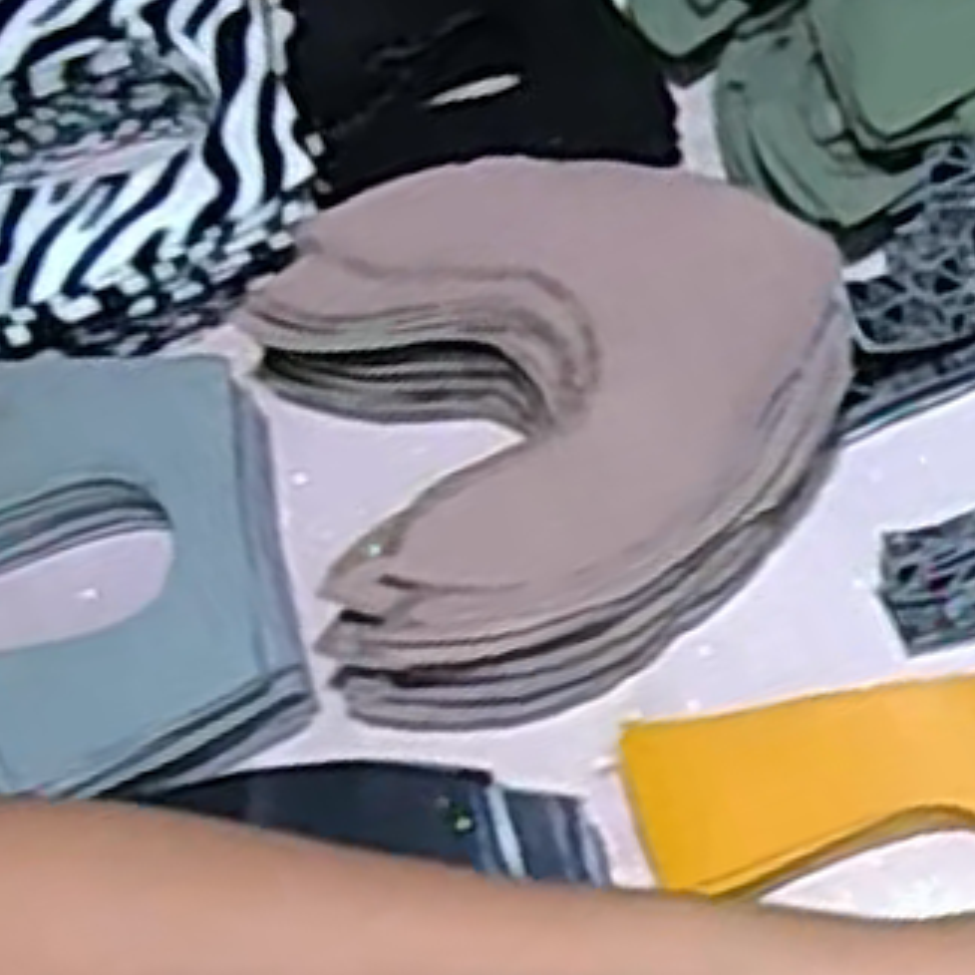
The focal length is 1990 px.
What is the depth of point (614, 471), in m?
0.628
